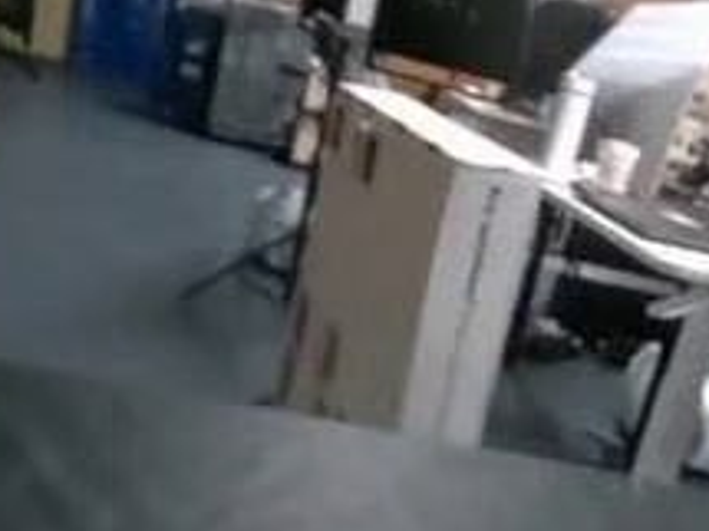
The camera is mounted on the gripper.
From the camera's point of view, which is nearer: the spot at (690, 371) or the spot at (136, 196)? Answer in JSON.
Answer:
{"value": "spot at (690, 371)"}
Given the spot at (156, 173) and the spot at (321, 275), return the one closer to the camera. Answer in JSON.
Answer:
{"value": "spot at (321, 275)"}
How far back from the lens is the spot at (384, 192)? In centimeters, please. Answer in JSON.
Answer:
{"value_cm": 149}
